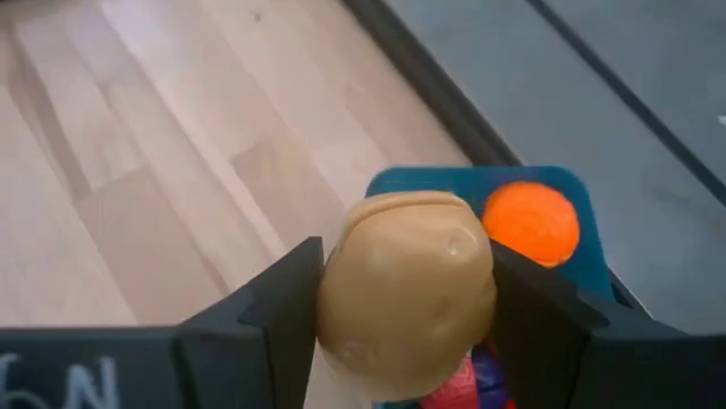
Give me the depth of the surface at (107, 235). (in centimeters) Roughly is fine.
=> Somewhere near 22 cm.
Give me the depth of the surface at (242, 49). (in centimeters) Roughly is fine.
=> Somewhere near 28 cm.
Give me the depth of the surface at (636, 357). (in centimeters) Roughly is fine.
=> Somewhere near 5 cm.
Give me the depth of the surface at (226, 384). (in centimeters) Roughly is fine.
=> Somewhere near 4 cm.
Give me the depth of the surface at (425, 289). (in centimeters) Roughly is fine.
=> Somewhere near 8 cm.
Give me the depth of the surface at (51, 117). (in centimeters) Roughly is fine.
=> Somewhere near 24 cm.
